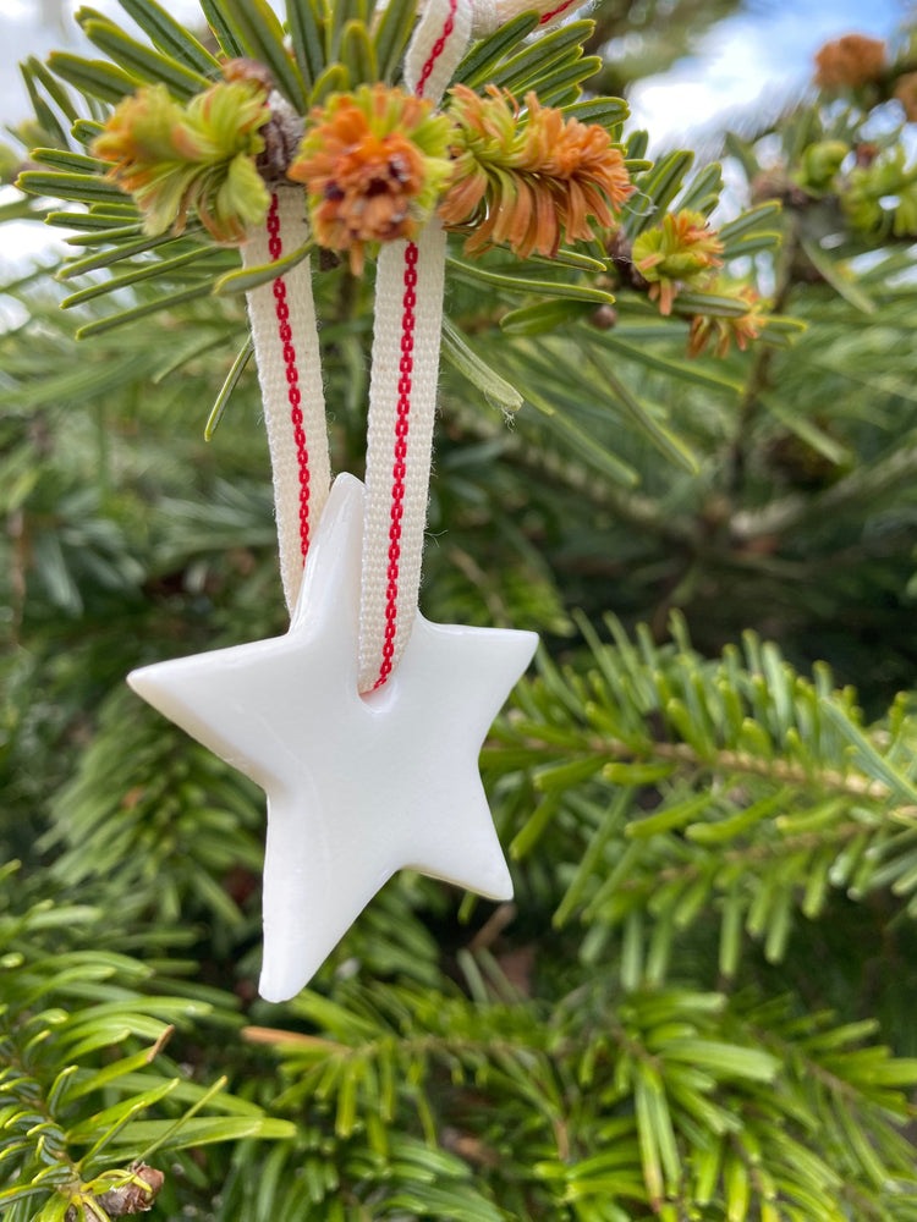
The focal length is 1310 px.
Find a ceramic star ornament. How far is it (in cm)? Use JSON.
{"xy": [349, 750], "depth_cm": 16.5}
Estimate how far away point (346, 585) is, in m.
0.164
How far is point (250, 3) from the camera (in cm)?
13.2
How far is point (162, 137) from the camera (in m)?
0.125
